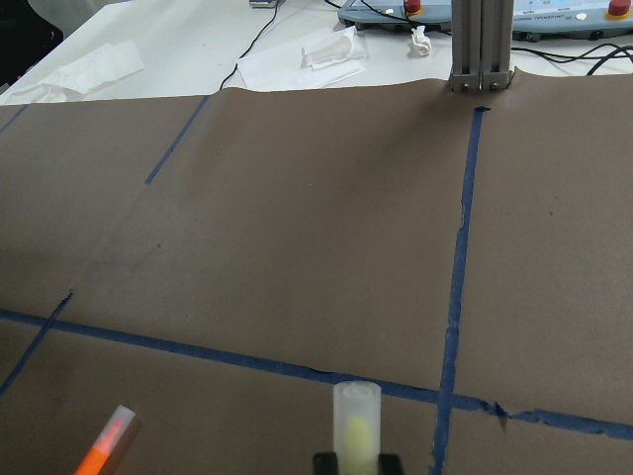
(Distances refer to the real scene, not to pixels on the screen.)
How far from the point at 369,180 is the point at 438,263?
0.133 meters

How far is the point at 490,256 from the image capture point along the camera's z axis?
397 millimetres

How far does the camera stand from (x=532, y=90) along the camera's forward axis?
0.525 m

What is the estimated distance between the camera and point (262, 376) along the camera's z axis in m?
0.377

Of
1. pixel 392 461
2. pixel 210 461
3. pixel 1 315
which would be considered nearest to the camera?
pixel 392 461

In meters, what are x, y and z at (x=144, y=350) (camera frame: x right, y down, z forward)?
(-0.159, 0.106, 0.422)

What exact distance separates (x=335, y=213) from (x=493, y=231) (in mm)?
154

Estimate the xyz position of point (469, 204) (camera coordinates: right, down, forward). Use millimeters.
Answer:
(146, -30, 440)

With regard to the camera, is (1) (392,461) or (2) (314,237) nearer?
(1) (392,461)

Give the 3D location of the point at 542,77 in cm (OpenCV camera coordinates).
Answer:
(26.3, -18.5, 53.4)

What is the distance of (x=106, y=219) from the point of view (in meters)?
0.565

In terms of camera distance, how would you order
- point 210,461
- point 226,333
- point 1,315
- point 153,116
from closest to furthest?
point 210,461
point 226,333
point 1,315
point 153,116

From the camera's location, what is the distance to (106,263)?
0.512 metres

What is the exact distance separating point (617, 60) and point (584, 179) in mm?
308

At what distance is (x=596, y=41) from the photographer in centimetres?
71.2

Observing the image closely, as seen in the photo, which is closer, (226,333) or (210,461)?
(210,461)

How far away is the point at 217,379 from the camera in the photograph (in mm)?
385

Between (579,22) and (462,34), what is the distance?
1.148 ft

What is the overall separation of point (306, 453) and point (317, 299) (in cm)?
13.0

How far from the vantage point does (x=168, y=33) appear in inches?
46.20

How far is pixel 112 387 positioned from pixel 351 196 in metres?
0.292

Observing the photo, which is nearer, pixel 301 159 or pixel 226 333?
pixel 226 333

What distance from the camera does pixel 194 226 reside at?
51.7 cm
